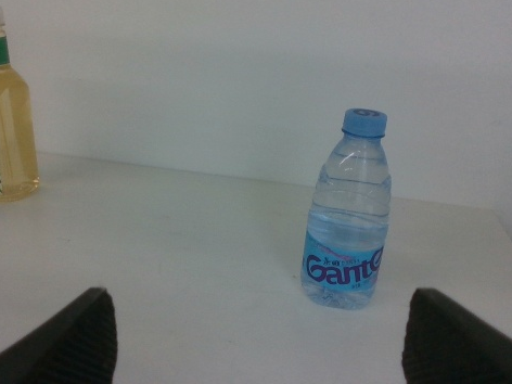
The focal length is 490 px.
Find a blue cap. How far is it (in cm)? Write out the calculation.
Pixel: (365, 122)
Opposite edges: (344, 119), (385, 126)
Apparent span = √((385 − 344)² + (126 − 119)²) = 42 px
Physical span ≈ 2.9 cm
Depth = focal length × physical span / apparent span = 490 × 2.9 / 42 = 33.8 cm
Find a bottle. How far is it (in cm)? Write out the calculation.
Pixel: (350, 205)
Opposite edges: (334, 306), (366, 110)
Apparent span = √((366 − 334)² + (306 − 110)²) = 199 px
Physical span ≈ 16.4 cm
Depth = focal length × physical span / apparent span = 490 × 16.4 / 199 = 40.4 cm
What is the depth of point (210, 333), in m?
0.380
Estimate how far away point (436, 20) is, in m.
0.549
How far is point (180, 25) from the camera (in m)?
0.604
